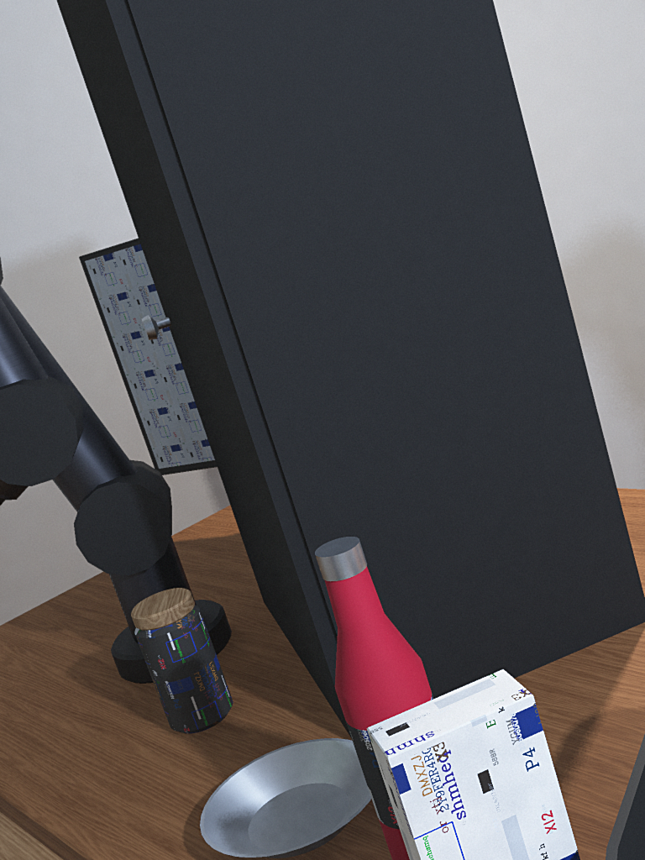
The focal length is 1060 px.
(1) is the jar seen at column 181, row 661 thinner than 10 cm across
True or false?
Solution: True.
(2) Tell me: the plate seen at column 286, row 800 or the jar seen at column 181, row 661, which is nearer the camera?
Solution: The plate.
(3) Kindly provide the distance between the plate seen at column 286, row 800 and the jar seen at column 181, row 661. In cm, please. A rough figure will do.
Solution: 19 cm.
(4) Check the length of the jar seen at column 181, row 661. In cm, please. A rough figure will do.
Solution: 14 cm.
